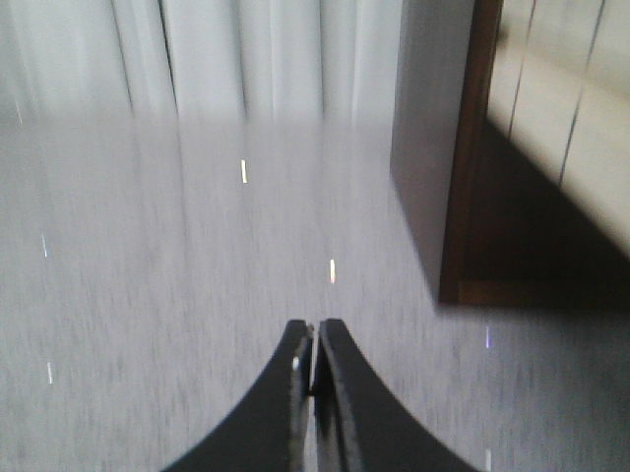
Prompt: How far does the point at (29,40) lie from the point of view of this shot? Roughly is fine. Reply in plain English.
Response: Around 74 cm.

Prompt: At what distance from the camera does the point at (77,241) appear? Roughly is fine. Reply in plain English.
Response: 37 cm.

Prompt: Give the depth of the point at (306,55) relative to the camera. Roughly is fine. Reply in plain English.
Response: It's roughly 72 cm from the lens.

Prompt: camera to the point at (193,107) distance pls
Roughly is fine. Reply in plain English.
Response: Looks like 77 cm.

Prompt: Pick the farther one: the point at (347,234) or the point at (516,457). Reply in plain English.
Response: It would be the point at (347,234).

